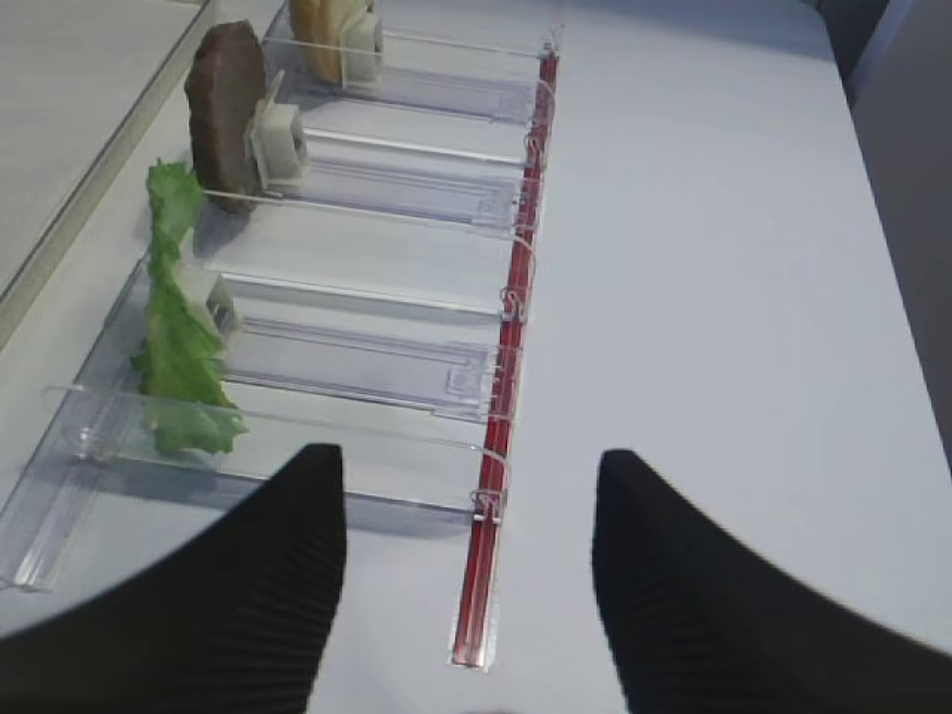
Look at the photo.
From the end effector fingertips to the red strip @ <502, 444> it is 19.9 centimeters.
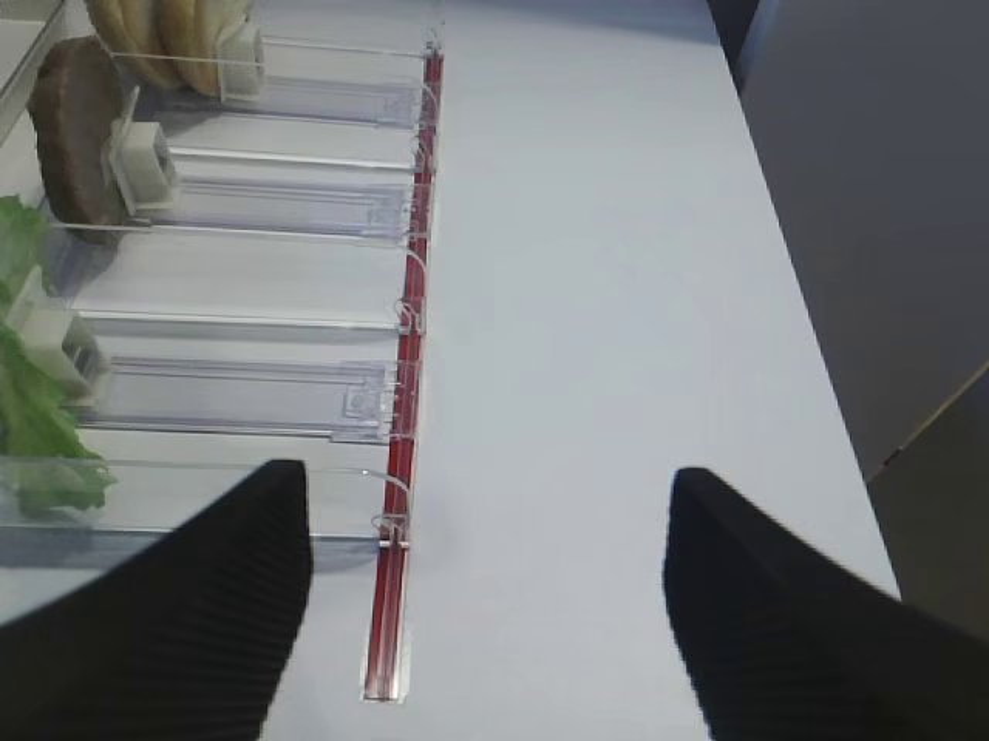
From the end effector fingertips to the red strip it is 22.2 centimeters.
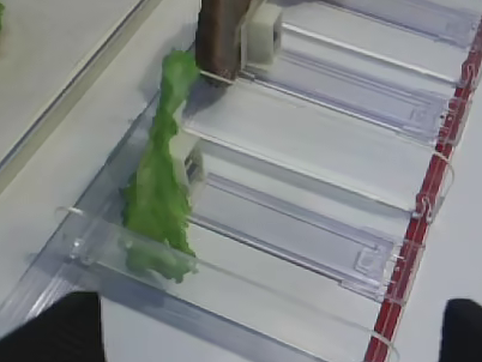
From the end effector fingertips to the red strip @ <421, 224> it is 23.8 centimeters.
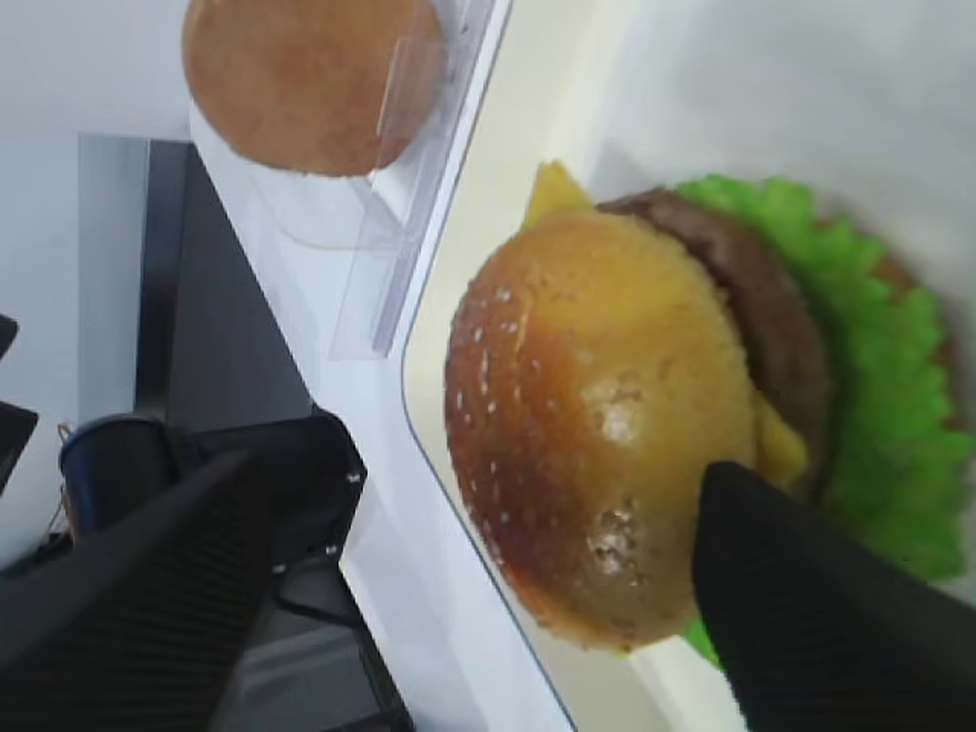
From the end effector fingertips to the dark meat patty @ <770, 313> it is 6.3 centimeters.
